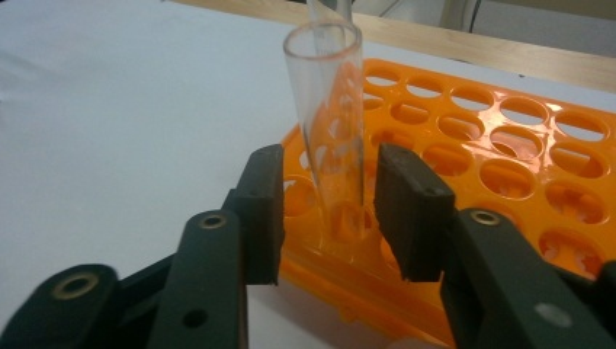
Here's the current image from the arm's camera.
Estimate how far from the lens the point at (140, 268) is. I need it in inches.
Roughly 6.1 inches.

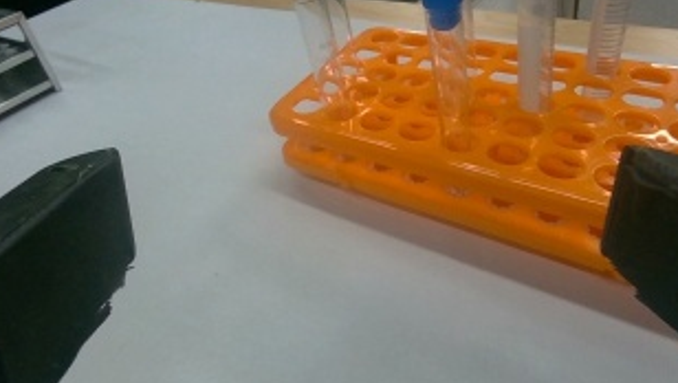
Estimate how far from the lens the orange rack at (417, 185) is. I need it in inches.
Roughly 9.5 inches.

